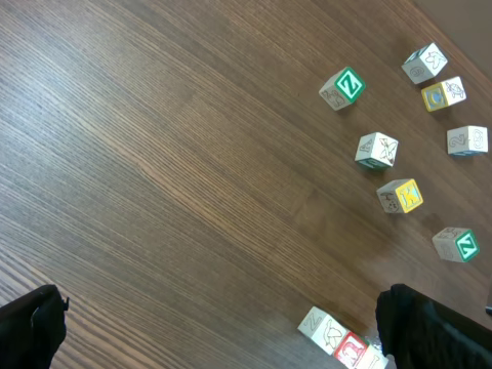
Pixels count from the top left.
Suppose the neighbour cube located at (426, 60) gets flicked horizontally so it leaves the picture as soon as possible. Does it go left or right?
right

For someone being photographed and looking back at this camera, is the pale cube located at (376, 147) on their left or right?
left

